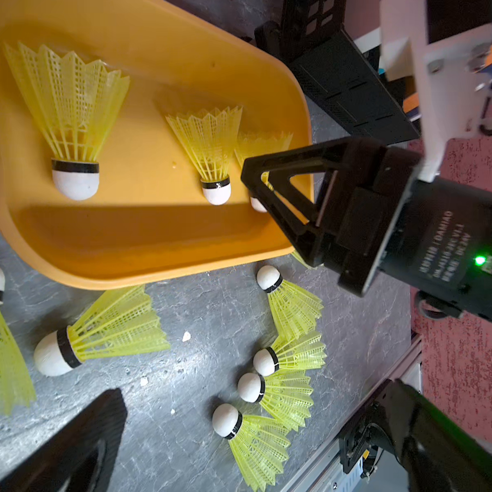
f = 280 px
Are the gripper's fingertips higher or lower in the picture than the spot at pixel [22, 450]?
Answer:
In the picture, the gripper's fingertips appear higher than the spot at pixel [22, 450].
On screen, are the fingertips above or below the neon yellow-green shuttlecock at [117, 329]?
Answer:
The fingertips appear below the neon yellow-green shuttlecock at [117, 329] in the image.
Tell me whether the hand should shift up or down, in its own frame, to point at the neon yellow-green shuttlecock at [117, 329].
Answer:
In the tool frame, the vertical direction toward the neon yellow-green shuttlecock at [117, 329] is down.
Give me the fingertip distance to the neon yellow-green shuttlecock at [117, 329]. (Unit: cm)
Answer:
The fingertips are 12.5 centimetres from the neon yellow-green shuttlecock at [117, 329].
